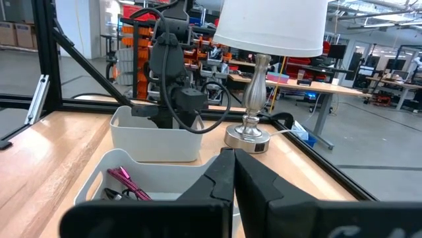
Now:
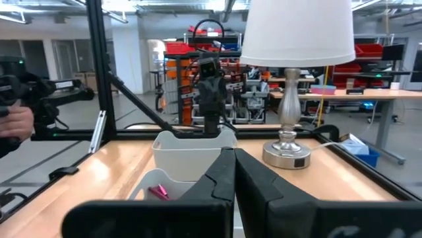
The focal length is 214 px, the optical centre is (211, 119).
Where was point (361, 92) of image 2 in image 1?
[309, 84]
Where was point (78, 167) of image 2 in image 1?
[10, 141]
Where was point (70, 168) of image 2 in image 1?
[1, 141]
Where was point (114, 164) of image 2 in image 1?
[60, 139]
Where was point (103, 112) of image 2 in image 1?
[45, 76]
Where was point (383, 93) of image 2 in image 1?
[325, 87]
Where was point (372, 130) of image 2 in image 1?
[313, 119]
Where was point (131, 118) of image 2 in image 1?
[75, 85]
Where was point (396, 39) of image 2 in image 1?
[340, 39]
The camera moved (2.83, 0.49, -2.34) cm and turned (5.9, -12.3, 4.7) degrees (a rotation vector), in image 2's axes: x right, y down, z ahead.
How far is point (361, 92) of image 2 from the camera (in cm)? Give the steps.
In image 1: (309, 84)
Lens distortion: small
Without the rotation = (309, 84) rotated by (-5.9, 12.3, -4.7) degrees = (367, 92)
Disparity in x = 367 − 361 = 6 px, too small to triangulate
Depth by eye ≈ 232.6 cm
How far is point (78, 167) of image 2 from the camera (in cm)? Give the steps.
In image 1: (10, 141)
Lens distortion: small
Without the rotation = (10, 141) rotated by (-5.9, 12.3, -4.7) degrees = (83, 171)
Disparity in x = 83 − 78 = 5 px, too small to triangulate
Depth by eye ≈ 54.7 cm
